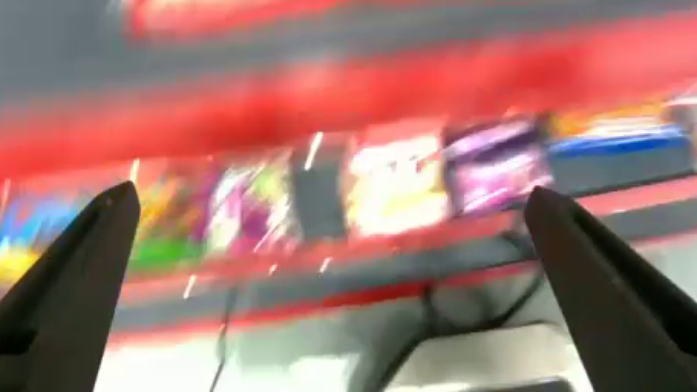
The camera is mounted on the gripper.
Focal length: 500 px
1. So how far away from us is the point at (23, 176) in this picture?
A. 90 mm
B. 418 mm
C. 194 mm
C
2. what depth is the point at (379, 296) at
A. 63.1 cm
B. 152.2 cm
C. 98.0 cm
C
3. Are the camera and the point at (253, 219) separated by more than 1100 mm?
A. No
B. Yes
A
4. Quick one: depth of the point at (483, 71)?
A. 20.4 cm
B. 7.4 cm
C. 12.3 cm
A
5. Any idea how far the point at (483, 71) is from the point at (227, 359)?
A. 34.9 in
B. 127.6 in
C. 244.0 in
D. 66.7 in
A
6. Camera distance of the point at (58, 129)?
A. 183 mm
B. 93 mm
A
